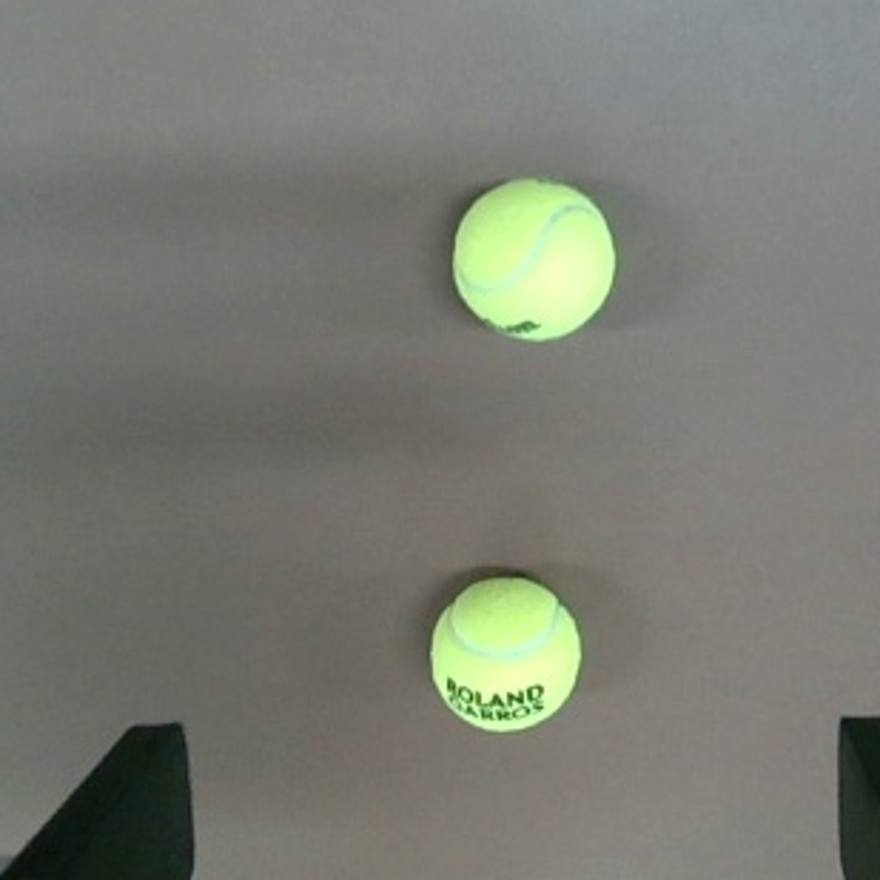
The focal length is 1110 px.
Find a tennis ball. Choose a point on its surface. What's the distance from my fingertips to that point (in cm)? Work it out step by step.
Where the fingertips would meet: pixel (515, 738), depth ≈ 16.4 cm
Tennis ball: pixel (533, 246), depth ≈ 44.7 cm
Forward = object depth − fingertip depth = 44.7 − 16.4 = 28.3 cm
Right of the fingertips ≈ -1.1 cm
Down from the fingertips ≈ -9.7 cm
Distance = √(forward² + right² + down²) = √(28.3² + (-1.1)² + (-9.7)²) = 29.9 cm
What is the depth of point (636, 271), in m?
0.512
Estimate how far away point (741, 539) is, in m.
0.547
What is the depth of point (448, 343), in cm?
51.8
